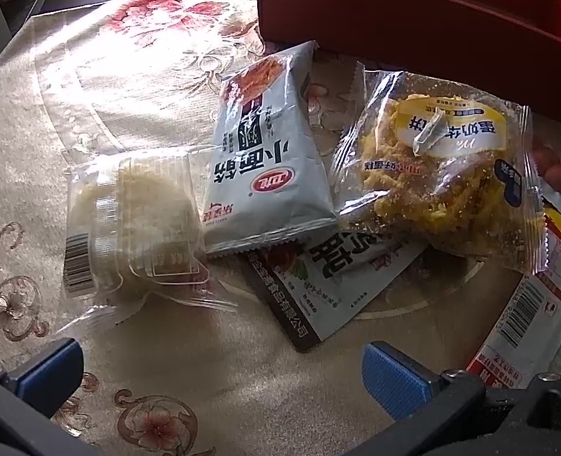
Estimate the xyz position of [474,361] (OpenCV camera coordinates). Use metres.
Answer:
(0.087, 0.057, 0.169)

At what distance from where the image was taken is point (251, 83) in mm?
239

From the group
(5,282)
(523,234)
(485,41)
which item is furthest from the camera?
(485,41)

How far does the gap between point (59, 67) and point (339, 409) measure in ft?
0.989

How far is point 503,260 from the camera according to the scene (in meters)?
0.170

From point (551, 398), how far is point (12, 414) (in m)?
0.116

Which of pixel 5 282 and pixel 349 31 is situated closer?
pixel 5 282

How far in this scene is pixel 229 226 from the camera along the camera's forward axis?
199 mm

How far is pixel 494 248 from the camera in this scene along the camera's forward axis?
0.172 m

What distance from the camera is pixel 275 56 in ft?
0.777

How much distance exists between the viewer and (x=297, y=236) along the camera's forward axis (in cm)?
18.6

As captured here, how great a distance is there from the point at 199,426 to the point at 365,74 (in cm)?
19.0

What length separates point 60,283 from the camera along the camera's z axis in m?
0.193

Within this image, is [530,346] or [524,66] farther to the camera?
[524,66]

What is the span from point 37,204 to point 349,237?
0.172 m

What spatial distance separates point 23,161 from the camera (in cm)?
23.3

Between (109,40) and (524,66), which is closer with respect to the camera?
(524,66)

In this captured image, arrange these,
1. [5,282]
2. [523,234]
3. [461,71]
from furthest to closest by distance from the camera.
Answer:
[461,71] > [5,282] > [523,234]

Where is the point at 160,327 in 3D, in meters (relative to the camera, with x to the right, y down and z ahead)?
(-0.054, 0.045, 0.186)

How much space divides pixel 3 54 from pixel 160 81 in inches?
6.55

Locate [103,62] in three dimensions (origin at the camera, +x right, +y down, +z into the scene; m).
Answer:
(-0.128, -0.126, 0.285)

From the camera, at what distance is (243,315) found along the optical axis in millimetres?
191

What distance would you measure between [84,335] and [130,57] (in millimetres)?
208
